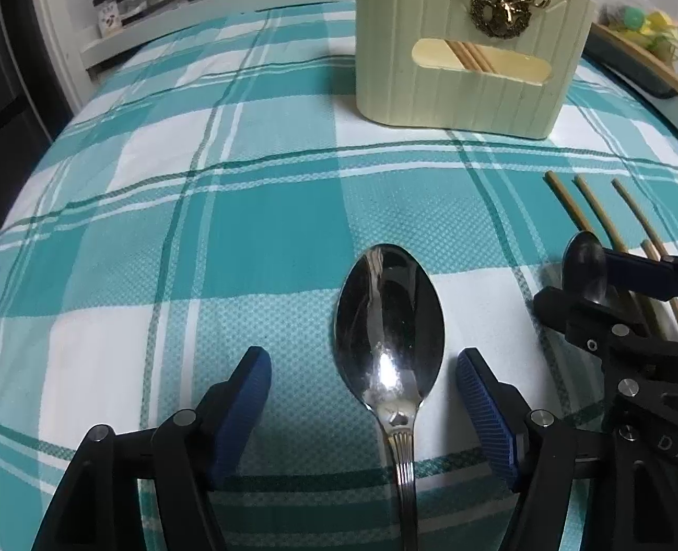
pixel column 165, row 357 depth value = 0.121 m.
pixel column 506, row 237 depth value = 0.147 m.
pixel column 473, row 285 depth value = 0.133 m.
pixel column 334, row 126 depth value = 0.201 m.
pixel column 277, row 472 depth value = 0.098 m.
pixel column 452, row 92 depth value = 0.173 m.
